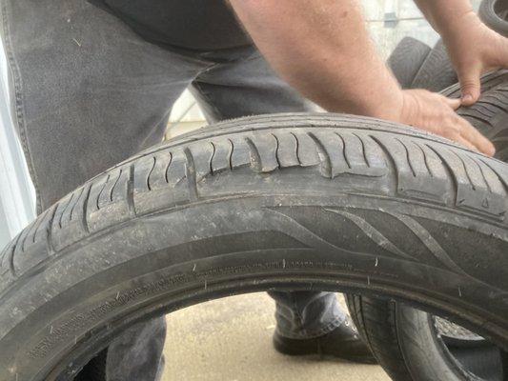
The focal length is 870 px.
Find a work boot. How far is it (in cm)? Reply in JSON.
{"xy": [329, 345], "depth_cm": 227.9}
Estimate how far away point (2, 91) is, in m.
2.442
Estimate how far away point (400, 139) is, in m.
1.432
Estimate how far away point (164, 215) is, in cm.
138.7
